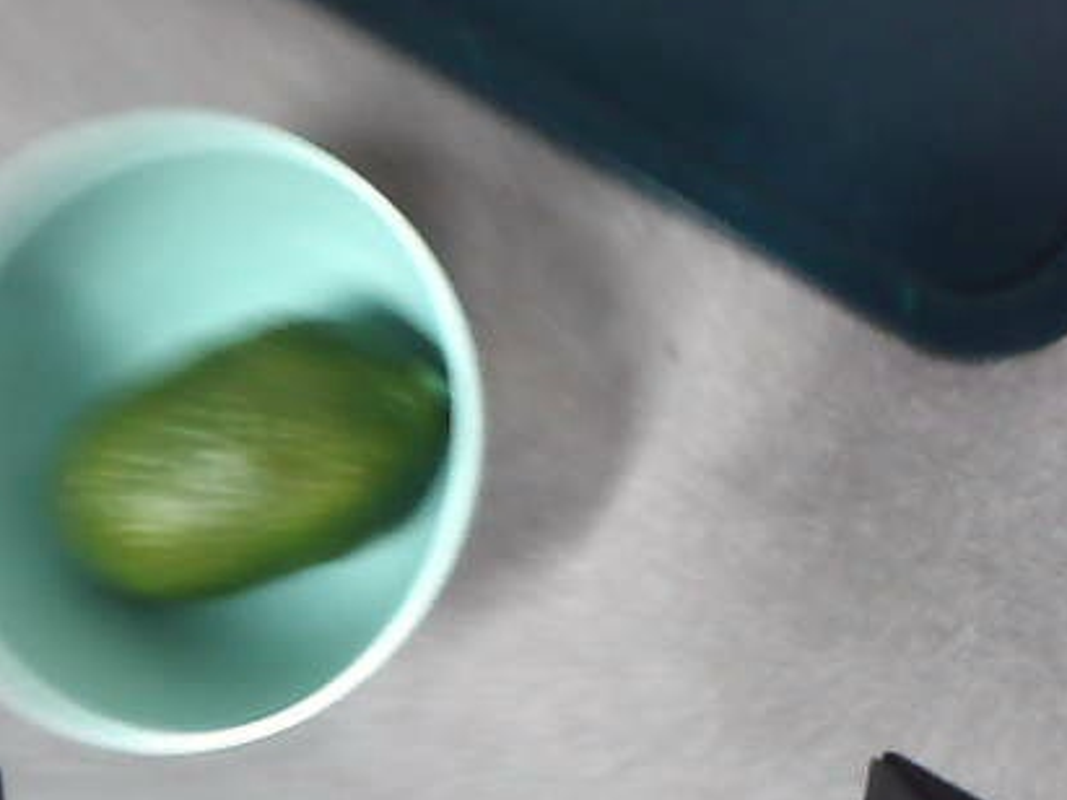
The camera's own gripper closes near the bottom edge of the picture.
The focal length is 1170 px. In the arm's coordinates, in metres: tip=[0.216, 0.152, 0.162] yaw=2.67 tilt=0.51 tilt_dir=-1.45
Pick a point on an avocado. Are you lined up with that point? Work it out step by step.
Avocado: pixel (250, 455)
Spot straight below the gripper: (624, 681)
Offset right in the image ≈ -0.066 m
Offset up in the image ≈ 0.045 m
Image right, in the arm's axes = (cos(yaw), sin(yaw)) = (cos(2.67), sin(2.67)) = (-0.891, 0.454)
Image up, in the arm's axes = (-sin(yaw), cos(yaw)) = (-0.454, -0.891)
Move = offset right · image right + offset up · image up = -0.066 · (-0.891, 0.454) + 0.045 · (-0.454, -0.891) = (0.038, -0.070) m
New position = tip + move = (0.216, 0.152) + (0.038, -0.070) = (0.254, 0.082) m
Distance to move = √(0.038² + (-0.070)²) = 0.080 m
Lined up (within 0.02 m)? 0.080 ≥ 0.02, so no
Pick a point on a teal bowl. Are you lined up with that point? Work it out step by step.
Teal bowl: pixel (141, 271)
Spot straight below the gripper: (624, 681)
Offset right in the image ≈ -0.101 m
Offset up in the image ≈ 0.089 m
Image right, in the arm's axes = (cos(yaw), sin(yaw)) = (cos(2.67), sin(2.67)) = (-0.891, 0.454)
Image up, in the arm's axes = (-sin(yaw), cos(yaw)) = (-0.454, -0.891)
Move = offset right · image right + offset up · image up = -0.101 · (-0.891, 0.454) + 0.089 · (-0.454, -0.891) = (0.050, -0.125) m
New position = tip + move = (0.216, 0.152) + (0.050, -0.125) = (0.266, 0.027) m
Distance to move = √(0.050² + (-0.125)²) = 0.135 m
Lined up (within 0.02 m)? 0.135 ≥ 0.02, so no
